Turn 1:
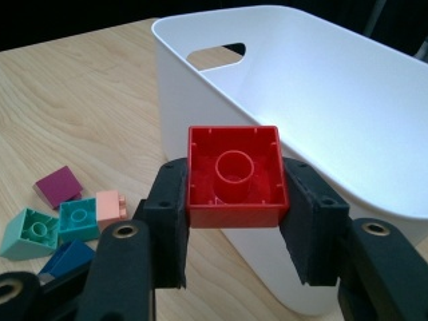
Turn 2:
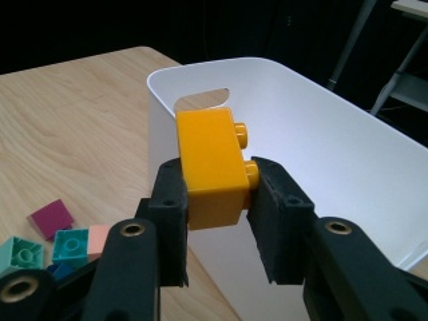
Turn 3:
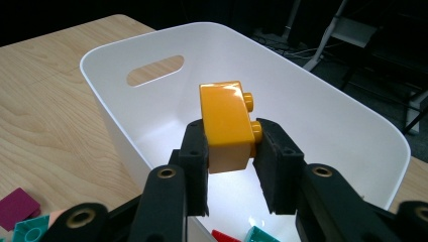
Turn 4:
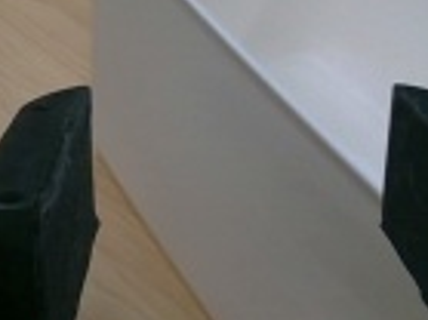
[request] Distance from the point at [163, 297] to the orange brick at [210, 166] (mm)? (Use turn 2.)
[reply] 219 millimeters
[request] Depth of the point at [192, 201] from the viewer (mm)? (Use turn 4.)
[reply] 250 millimeters
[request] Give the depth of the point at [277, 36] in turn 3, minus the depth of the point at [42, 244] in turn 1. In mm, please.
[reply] 1823 millimeters
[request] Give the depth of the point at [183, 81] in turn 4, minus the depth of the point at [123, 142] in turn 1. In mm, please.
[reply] -137 millimeters
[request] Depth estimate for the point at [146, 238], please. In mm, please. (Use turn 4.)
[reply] 314 millimeters
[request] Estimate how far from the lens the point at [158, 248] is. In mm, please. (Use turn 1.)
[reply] 72 millimeters
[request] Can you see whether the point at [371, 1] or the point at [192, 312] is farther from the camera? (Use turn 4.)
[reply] The point at [371, 1]
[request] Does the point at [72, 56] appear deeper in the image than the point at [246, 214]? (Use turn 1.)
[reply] Yes
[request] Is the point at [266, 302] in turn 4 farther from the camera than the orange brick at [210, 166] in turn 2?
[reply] Yes
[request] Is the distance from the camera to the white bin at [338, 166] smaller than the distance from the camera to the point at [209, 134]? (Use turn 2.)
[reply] No
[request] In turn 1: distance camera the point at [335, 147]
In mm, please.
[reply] 328 millimeters
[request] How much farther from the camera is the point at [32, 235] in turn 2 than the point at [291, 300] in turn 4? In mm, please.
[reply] 69 millimeters
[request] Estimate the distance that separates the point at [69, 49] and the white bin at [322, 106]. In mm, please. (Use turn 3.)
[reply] 494 millimeters
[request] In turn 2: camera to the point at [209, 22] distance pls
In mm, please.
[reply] 1515 millimeters
